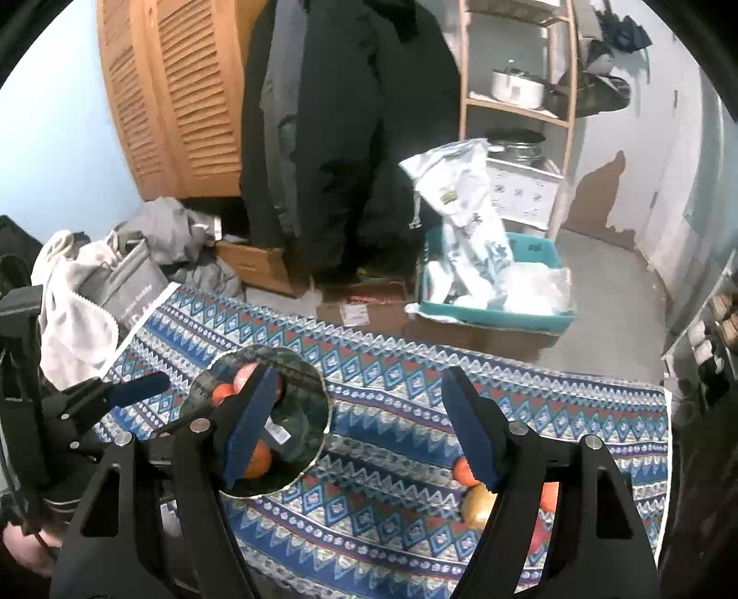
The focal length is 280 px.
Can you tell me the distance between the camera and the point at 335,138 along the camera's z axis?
0.478 metres

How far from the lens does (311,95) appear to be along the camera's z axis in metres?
0.437

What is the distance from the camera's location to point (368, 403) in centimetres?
37.5

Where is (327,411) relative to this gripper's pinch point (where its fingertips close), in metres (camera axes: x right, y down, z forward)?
(-0.038, 0.107, 0.211)

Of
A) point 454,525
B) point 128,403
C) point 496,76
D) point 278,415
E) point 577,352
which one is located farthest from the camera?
point 577,352

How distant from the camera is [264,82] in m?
0.465

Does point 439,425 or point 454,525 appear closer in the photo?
point 454,525

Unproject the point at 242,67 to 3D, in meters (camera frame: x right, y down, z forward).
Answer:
(-0.273, -0.551, 0.472)

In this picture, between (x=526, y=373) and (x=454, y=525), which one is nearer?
(x=454, y=525)

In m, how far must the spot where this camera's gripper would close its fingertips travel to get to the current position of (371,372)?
0.298

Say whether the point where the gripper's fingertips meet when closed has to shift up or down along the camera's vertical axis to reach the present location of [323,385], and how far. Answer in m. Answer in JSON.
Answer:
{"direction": "down", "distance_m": 0.080}

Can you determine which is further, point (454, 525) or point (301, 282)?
point (301, 282)

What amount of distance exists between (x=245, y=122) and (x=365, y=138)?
0.300 metres

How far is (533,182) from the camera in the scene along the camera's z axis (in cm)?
57.0

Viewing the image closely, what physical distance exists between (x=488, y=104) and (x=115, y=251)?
1.058 metres

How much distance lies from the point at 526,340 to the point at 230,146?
0.895m

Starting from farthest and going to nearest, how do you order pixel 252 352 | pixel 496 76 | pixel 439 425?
pixel 496 76 → pixel 252 352 → pixel 439 425

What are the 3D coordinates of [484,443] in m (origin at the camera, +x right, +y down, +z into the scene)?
(0.037, 0.043, 0.070)

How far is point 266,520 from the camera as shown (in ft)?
0.893

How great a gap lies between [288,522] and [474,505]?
0.748 ft

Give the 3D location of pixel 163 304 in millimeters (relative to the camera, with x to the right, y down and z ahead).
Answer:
(-446, 14, 546)

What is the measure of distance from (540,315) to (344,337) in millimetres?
389

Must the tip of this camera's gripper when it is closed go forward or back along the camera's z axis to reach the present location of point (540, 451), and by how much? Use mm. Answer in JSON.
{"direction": "back", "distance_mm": 70}

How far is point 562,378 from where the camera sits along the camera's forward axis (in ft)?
1.163

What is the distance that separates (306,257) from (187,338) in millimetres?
329

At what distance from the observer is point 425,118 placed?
50.8 centimetres

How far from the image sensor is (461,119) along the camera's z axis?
0.569 metres
